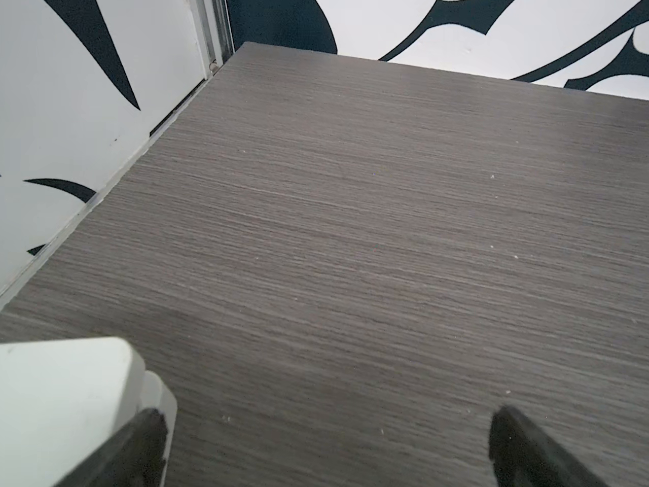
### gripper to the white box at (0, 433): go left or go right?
left

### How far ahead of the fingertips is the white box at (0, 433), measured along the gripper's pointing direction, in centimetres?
approximately 0.7 cm

